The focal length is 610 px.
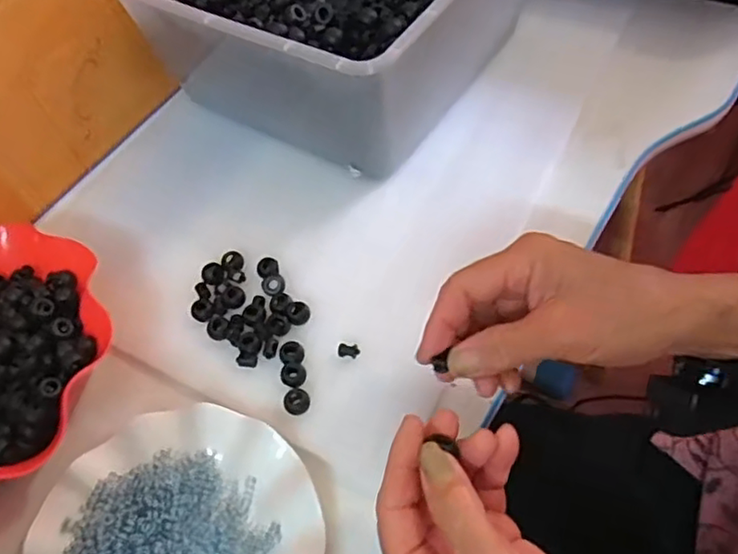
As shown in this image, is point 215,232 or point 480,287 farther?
point 215,232

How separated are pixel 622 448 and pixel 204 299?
1.111 ft

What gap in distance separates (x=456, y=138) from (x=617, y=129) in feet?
0.47

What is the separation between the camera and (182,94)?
0.61 metres

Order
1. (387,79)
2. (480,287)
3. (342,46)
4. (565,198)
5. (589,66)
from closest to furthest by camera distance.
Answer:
(480,287) < (387,79) < (342,46) < (565,198) < (589,66)

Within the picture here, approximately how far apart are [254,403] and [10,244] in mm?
245

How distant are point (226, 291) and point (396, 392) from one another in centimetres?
15.5

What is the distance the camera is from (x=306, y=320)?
17.67 inches

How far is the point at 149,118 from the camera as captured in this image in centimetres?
61.1

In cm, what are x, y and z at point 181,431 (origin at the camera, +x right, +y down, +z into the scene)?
(-12.7, 10.5, 40.9)

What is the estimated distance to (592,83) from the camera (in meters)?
0.57

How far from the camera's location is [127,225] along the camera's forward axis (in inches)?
20.72

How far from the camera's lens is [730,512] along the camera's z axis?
432 millimetres

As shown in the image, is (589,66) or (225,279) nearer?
(225,279)

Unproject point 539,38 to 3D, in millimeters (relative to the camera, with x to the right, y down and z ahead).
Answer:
(161, -225, 589)

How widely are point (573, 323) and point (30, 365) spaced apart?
34.1 centimetres

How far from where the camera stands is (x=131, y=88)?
1.955 feet

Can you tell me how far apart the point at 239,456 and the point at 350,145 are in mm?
253

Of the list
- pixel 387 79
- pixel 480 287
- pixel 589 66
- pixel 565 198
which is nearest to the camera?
pixel 480 287

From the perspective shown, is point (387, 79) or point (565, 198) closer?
point (387, 79)

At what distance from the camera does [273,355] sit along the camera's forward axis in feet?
1.43

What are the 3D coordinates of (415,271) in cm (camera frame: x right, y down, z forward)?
(3.5, -0.4, 46.7)

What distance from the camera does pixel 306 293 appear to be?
0.46 m
